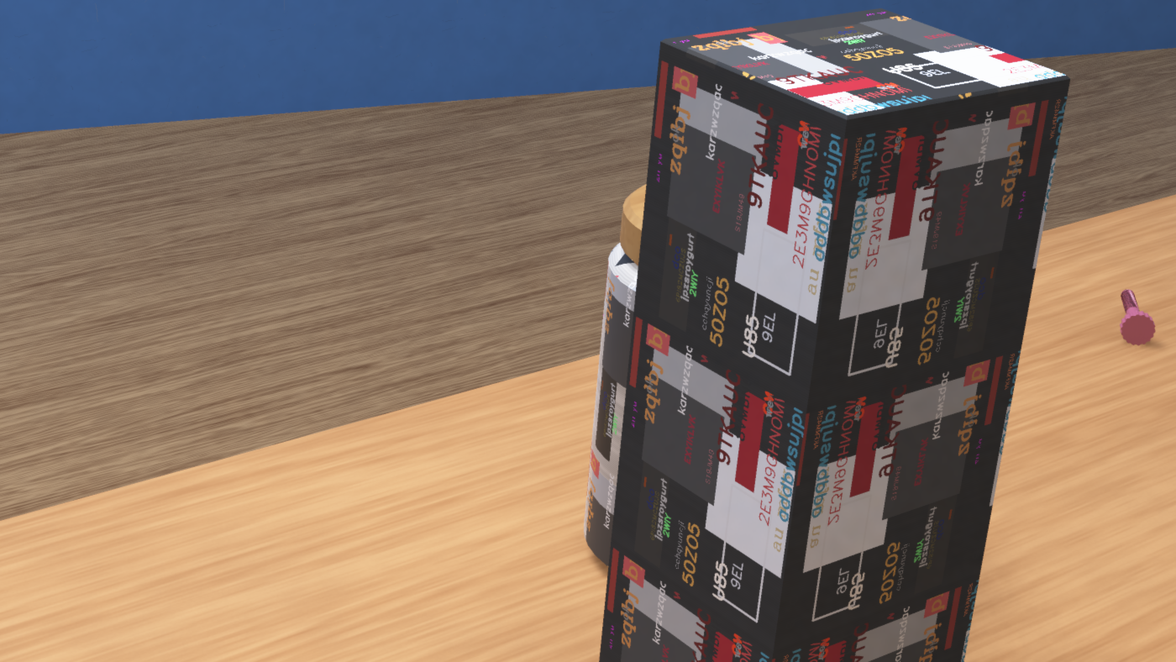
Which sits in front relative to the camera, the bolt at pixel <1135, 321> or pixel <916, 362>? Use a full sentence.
Of the bolt at pixel <1135, 321> and pixel <916, 362>, the shallower in depth is pixel <916, 362>.
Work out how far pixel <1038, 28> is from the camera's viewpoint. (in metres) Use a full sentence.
From where the picture was taken, pixel <1038, 28> is about 3.70 m away.
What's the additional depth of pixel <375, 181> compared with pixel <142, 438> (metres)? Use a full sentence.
Subtracting the depth of pixel <142, 438> from that of pixel <375, 181> gives 0.74 m.
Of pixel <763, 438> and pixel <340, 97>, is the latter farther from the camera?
Yes
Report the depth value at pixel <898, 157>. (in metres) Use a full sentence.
The estimated depth of pixel <898, 157> from the camera is 0.49 m.
